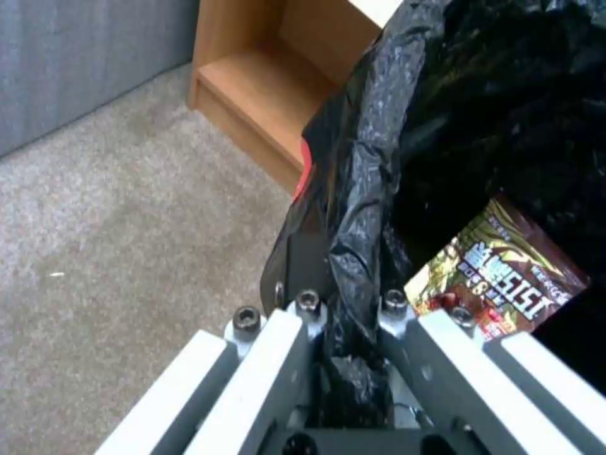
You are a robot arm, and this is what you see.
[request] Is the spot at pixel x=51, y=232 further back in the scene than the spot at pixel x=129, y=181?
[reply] No.
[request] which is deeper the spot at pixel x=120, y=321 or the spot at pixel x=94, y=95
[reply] The spot at pixel x=94, y=95.
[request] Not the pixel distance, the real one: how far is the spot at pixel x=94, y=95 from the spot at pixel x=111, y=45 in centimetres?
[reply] 6.5 cm.
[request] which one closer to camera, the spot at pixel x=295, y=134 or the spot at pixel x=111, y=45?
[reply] The spot at pixel x=111, y=45.
